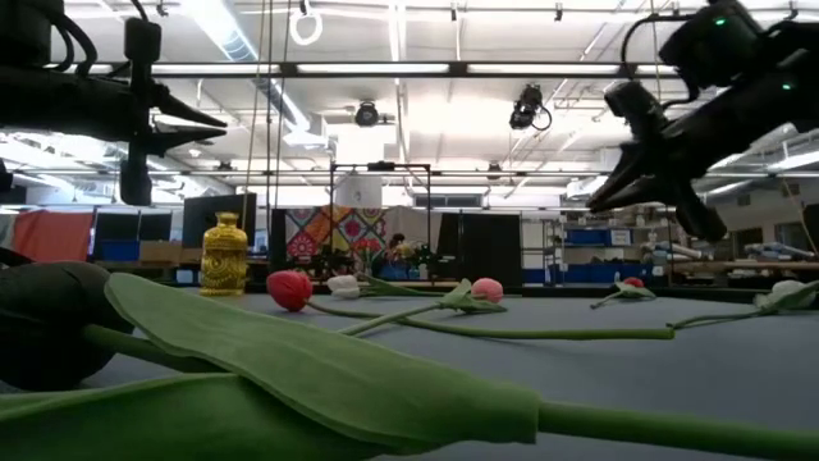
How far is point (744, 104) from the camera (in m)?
0.383
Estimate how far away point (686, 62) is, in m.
0.417
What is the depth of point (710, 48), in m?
0.395
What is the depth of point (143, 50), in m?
0.396
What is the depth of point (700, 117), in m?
0.397
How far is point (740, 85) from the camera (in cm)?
39.3
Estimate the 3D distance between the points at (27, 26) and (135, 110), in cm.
10.2
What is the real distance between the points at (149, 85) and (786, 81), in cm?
60.6
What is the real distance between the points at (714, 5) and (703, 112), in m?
0.100
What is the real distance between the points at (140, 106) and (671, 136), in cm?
52.6
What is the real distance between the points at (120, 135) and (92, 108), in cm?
3.2
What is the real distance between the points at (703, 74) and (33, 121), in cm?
63.2
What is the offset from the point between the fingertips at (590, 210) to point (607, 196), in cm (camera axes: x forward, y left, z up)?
-1.7, -0.9, 1.4
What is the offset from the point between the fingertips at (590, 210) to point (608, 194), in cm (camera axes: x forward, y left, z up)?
-1.9, -1.0, 1.6
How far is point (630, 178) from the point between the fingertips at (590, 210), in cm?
5.1
